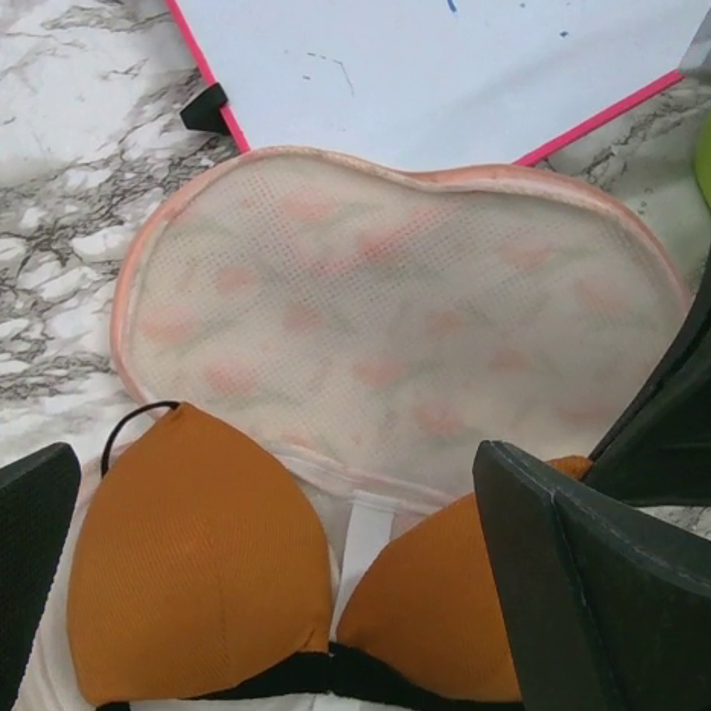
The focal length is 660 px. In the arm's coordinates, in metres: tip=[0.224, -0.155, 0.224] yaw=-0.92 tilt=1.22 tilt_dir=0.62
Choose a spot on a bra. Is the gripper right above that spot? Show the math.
Bra: pixel (200, 577)
Going straight down, the gripper lands at: (258, 533)
Error right in the picture ~ -0.025 m
Error up in the picture ~ -0.020 m
Picture right, in the arm's axes = (cos(yaw), sin(yaw)) = (cos(-0.92), sin(-0.92)) = (0.606, -0.796)
Picture up, in the arm's axes = (-sin(yaw), cos(yaw)) = (0.796, 0.606)
Move = error right * picture right + error up * picture up = -0.025 * (0.606, -0.796) + (-0.020) * (0.796, 0.606) = (-0.031, 0.008) m
Target = tip + move = (0.224, -0.155) + (-0.031, 0.008) = (0.193, -0.147) m
Length of the move = sqrt((-0.031)**2 + 0.008**2) = 0.032 m
Lined up (within 0.02 m)? 0.032 >= 0.02, so no
